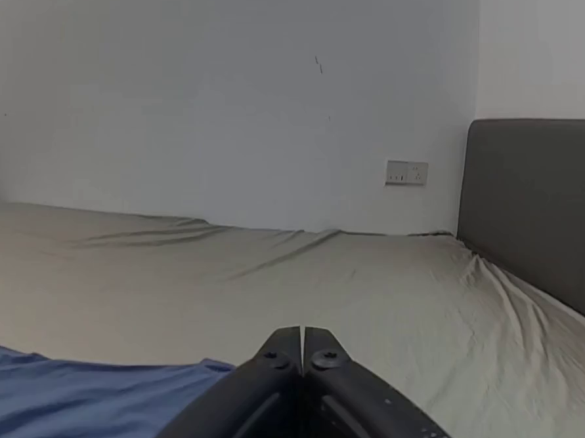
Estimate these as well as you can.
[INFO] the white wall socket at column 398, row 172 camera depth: 1.492 m
